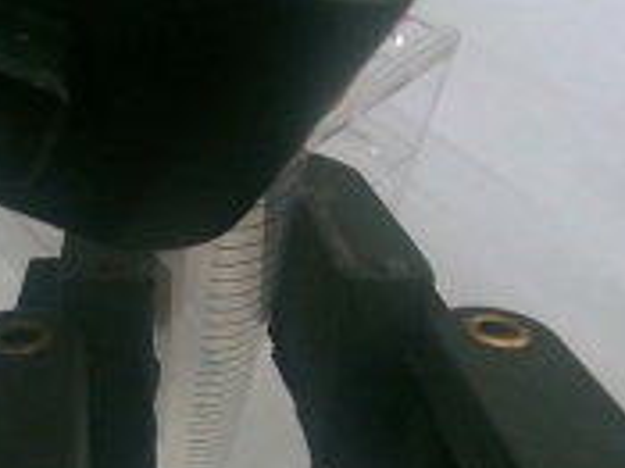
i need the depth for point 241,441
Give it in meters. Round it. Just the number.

0.20

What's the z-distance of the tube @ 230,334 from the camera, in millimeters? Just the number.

107

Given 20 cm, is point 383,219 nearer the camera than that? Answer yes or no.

yes

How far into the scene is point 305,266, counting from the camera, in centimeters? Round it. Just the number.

10

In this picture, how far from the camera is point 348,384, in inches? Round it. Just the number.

4

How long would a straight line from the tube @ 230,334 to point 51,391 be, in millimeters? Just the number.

39

